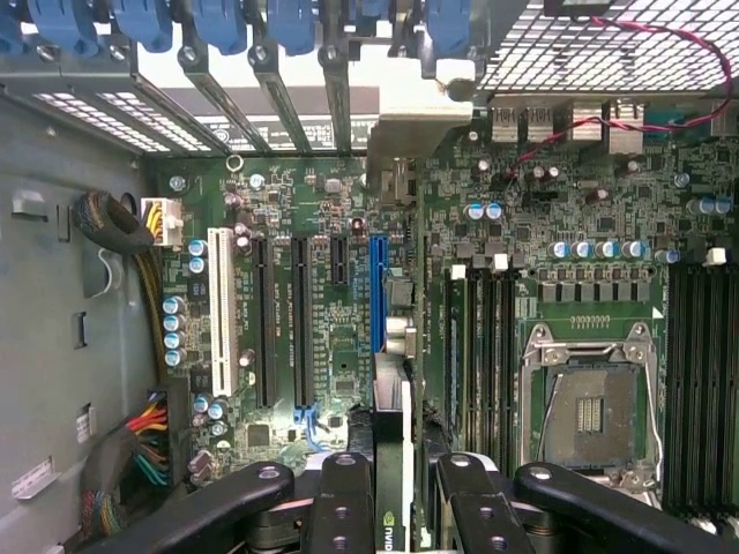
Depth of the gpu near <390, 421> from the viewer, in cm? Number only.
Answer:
12.9
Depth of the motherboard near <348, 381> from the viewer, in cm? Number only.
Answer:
24.6
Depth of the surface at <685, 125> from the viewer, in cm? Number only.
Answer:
22.6
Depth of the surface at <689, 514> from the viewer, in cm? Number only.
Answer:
24.6
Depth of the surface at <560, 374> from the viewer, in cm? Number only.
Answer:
24.6
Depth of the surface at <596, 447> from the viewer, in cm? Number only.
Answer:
24.9
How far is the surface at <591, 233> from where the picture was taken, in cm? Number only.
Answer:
24.4
